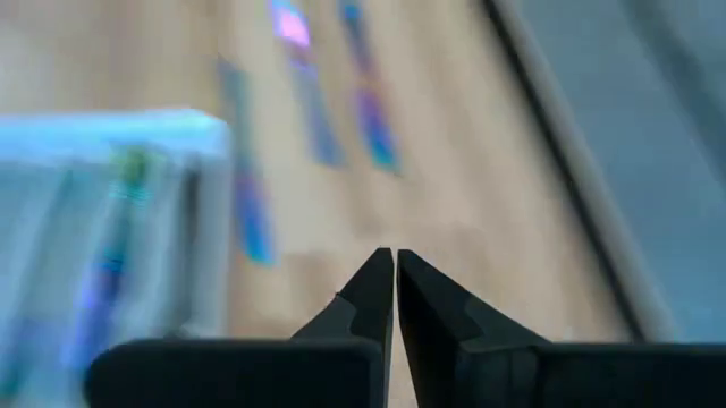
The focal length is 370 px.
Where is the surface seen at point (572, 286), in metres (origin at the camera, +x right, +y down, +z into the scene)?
(0.199, 0.079, 0.344)

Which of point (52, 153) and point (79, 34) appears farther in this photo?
point (79, 34)

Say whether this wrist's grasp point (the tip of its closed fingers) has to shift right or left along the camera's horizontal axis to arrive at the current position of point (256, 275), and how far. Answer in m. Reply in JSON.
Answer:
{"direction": "left", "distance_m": 0.105}

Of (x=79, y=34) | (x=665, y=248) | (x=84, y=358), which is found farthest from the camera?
(x=665, y=248)

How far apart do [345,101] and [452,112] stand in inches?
4.56

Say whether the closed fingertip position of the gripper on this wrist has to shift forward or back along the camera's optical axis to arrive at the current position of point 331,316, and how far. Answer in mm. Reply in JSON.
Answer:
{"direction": "back", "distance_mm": 43}

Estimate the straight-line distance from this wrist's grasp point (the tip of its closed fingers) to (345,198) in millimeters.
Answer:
256

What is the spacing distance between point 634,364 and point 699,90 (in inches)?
65.76

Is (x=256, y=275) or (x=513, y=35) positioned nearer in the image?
(x=256, y=275)

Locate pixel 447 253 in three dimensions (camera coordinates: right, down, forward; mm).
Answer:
(82, 48, 350)

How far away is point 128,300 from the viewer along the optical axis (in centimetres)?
31.7

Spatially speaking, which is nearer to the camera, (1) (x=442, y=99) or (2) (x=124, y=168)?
(2) (x=124, y=168)

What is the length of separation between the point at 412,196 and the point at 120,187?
0.917ft

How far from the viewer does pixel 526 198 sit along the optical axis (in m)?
0.370

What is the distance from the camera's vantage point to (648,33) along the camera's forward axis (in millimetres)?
1289

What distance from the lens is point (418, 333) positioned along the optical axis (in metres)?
0.081

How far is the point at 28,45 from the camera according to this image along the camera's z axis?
1.314 ft

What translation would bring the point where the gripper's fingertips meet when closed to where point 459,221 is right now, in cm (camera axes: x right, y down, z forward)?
(8.6, 0.0, 25.1)

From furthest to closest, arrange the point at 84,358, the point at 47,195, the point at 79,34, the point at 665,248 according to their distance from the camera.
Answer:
the point at 665,248, the point at 79,34, the point at 47,195, the point at 84,358

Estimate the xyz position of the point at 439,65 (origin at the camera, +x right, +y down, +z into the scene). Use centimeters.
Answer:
(8.9, -15.6, 41.8)

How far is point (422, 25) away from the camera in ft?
1.429

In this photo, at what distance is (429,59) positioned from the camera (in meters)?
0.420

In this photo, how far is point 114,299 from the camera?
12.46 inches

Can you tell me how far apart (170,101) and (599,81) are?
1.343 meters

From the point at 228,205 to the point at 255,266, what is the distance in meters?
0.066

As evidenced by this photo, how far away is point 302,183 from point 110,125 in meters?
0.182

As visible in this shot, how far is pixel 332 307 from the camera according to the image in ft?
0.223
